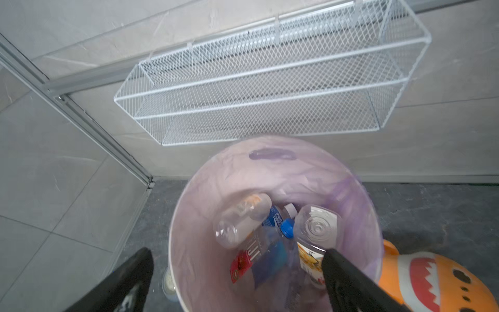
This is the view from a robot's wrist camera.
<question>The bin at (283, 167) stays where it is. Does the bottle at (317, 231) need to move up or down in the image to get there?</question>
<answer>up</answer>
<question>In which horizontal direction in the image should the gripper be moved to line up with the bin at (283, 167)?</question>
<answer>right</answer>
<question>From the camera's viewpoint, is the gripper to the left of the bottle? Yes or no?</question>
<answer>Yes.</answer>
